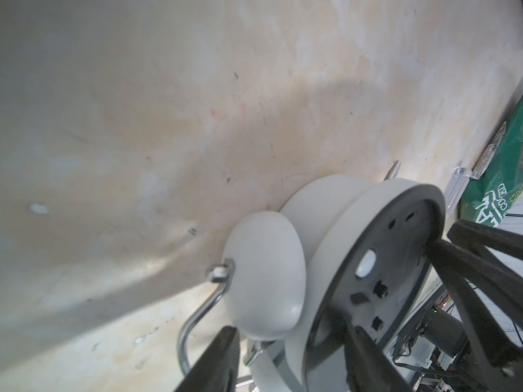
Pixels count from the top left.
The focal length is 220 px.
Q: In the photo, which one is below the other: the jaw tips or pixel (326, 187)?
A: In the photo, the jaw tips are below pixel (326, 187).
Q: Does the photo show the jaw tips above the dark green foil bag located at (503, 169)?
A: No.
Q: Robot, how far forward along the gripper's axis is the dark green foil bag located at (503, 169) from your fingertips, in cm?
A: Approx. 23.0 centimeters.
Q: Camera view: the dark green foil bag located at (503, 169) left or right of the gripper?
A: The answer is right.
